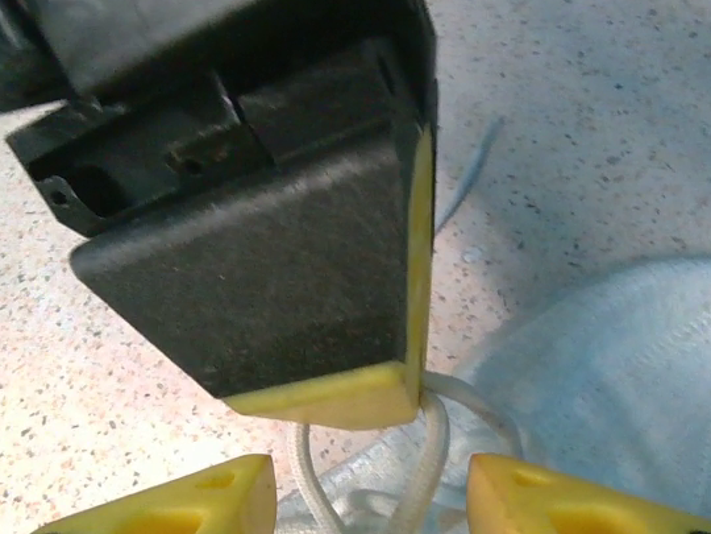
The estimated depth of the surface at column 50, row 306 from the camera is 0.27 m.
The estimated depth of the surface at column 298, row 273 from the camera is 0.08 m.
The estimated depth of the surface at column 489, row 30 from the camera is 0.26 m.
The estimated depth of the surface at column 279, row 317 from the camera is 0.08 m.
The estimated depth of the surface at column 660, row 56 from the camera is 0.23 m.
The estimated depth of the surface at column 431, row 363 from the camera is 0.20 m.
